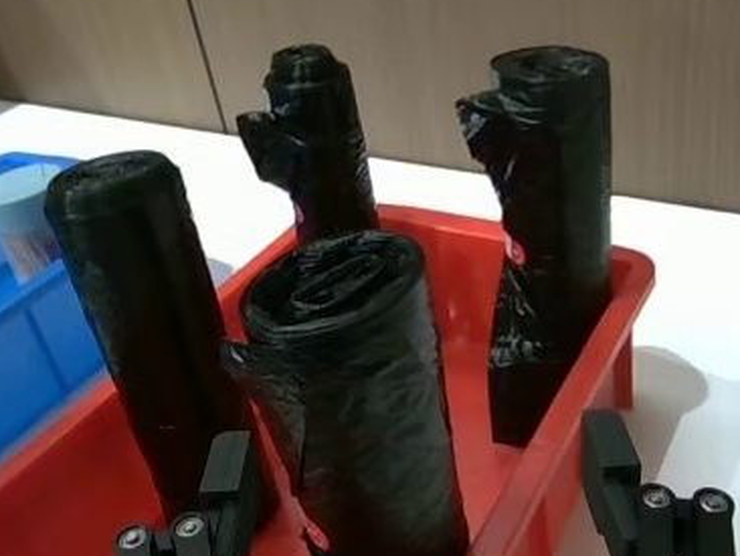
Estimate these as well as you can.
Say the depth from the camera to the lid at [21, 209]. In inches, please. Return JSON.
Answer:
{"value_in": 18.2}
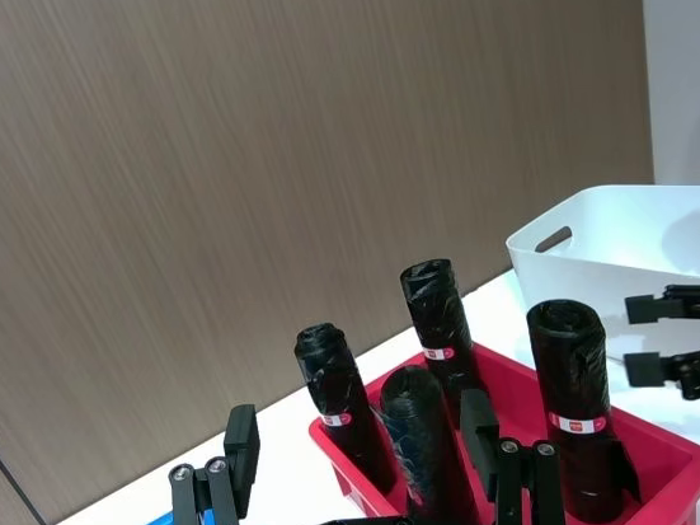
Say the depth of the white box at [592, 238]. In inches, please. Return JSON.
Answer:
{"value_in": 25.5}
